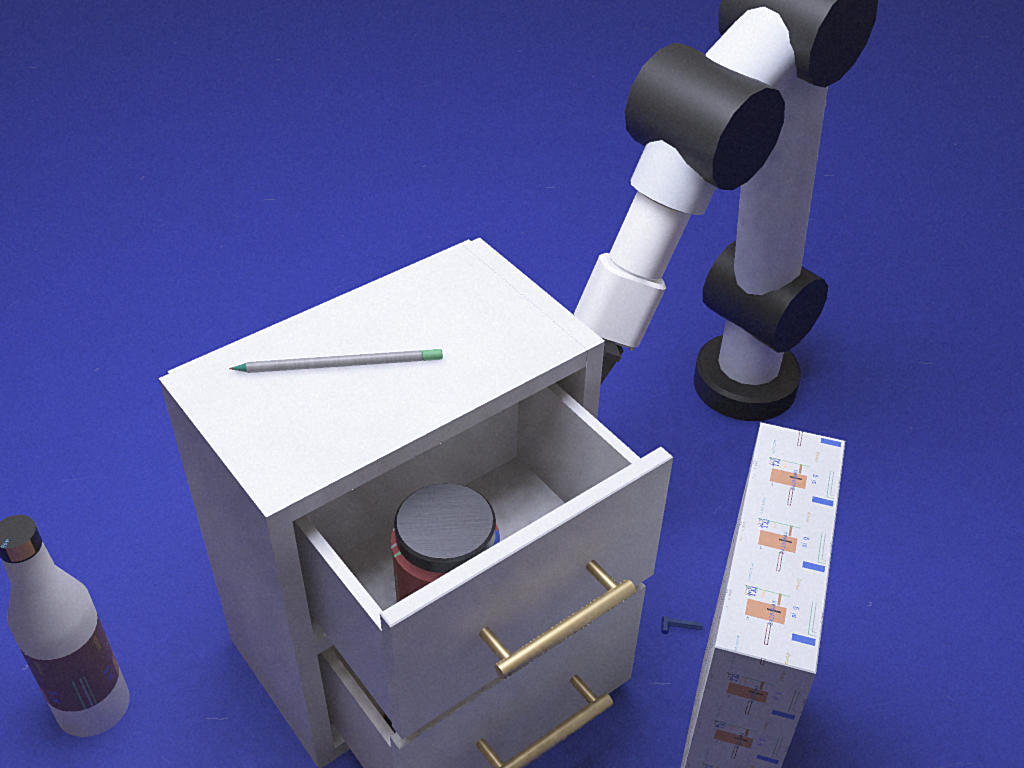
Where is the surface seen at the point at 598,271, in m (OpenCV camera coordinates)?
(0.072, -0.094, 0.944)

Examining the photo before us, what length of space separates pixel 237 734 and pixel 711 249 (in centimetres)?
81.9

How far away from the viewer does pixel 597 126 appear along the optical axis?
1625mm

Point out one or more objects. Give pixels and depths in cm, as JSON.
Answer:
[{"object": "box", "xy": [768, 605], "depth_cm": 67.2}, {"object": "pen", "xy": [340, 361], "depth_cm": 78.6}]

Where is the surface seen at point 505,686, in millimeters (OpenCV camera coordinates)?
(-5, 218, 816)

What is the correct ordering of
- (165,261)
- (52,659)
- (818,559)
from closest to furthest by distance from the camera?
(818,559)
(52,659)
(165,261)

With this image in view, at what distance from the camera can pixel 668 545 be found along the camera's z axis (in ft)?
3.56

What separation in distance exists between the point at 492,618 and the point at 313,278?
2.390 ft

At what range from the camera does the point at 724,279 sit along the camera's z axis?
1.13m

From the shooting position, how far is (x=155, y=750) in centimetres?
92.5

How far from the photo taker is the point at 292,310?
1323 millimetres

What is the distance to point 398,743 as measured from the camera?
77.1 centimetres

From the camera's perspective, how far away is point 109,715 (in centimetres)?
92.9

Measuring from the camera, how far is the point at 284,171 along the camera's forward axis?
1530mm

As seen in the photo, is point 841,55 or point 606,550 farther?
point 841,55

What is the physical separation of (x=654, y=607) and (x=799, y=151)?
0.42 metres

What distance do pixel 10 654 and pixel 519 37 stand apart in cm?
122.8

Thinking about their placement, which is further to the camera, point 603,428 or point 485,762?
point 485,762
